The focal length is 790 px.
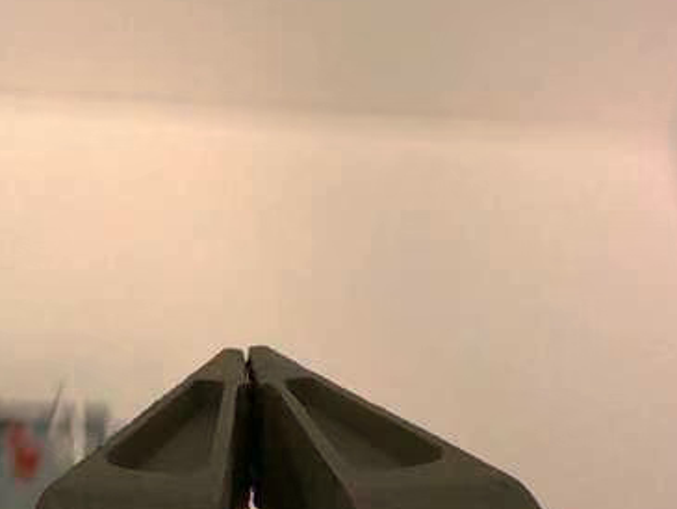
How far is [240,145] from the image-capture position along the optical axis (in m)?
0.68

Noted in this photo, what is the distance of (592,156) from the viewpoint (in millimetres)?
697

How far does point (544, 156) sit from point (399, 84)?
0.442 feet

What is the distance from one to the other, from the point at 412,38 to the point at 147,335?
0.32 m

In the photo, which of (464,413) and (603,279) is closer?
(464,413)

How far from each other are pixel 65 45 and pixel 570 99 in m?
0.43

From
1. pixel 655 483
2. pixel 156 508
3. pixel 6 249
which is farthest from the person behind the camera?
pixel 6 249

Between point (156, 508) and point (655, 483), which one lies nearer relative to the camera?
point (156, 508)

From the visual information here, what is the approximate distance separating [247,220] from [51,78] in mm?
235

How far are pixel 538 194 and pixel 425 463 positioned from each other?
1.946 ft

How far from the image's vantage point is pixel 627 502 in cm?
49.8

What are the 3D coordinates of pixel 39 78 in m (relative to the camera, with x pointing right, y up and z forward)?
(-0.271, 0.160, 0.679)

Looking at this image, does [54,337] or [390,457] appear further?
[54,337]

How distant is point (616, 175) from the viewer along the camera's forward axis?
0.68 m

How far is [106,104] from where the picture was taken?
2.285ft

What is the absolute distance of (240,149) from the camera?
679mm

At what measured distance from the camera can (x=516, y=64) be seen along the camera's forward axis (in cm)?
66.1

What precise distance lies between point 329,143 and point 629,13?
9.75 inches

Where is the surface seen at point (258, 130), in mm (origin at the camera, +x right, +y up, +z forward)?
(-73, 110, 697)

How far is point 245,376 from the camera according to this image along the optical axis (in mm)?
126

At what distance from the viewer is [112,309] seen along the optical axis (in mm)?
559

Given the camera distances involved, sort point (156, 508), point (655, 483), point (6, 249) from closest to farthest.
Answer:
point (156, 508) < point (655, 483) < point (6, 249)

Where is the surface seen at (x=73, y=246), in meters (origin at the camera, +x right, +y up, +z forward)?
(-0.208, 0.006, 0.595)
